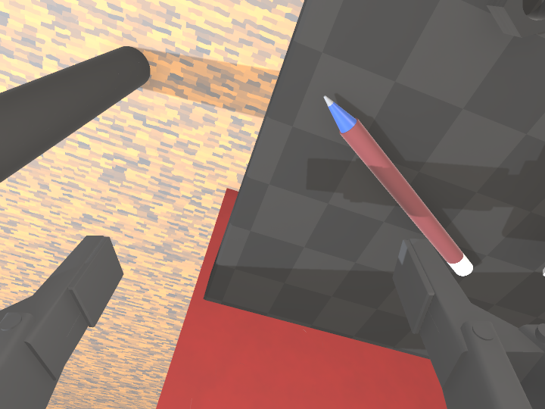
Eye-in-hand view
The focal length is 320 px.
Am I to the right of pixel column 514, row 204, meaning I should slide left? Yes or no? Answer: No
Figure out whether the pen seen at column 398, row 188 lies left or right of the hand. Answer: Right
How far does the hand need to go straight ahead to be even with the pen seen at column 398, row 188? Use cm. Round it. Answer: About 6 cm
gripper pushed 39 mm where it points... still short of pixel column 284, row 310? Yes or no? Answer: Yes
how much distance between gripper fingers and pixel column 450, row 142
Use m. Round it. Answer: About 0.12 m
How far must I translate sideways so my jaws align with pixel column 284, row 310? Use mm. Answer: Right 13 mm
